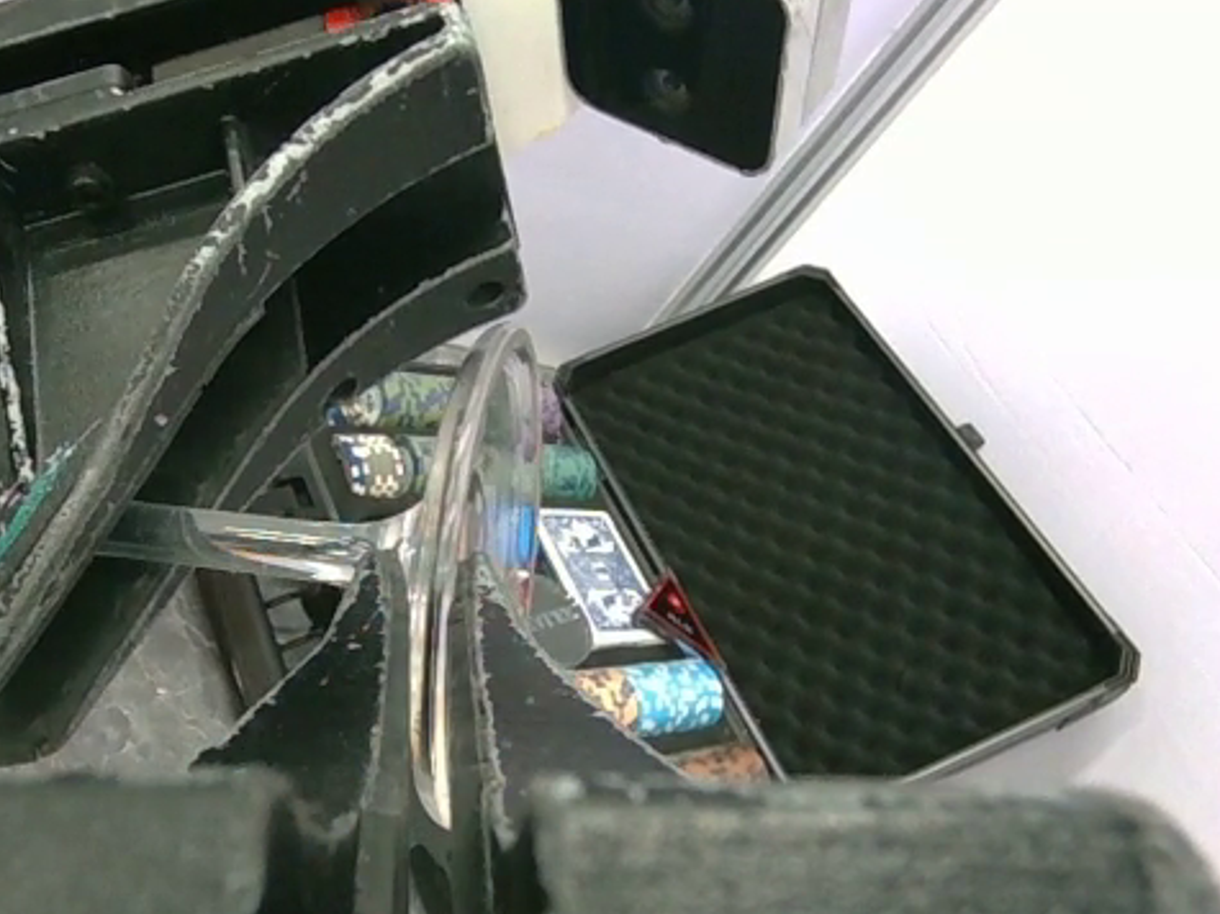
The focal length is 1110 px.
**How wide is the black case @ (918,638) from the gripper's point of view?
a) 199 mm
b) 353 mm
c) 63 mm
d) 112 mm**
a

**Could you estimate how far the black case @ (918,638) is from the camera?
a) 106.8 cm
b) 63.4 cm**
b

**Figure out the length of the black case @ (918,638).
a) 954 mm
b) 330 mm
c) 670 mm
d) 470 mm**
b

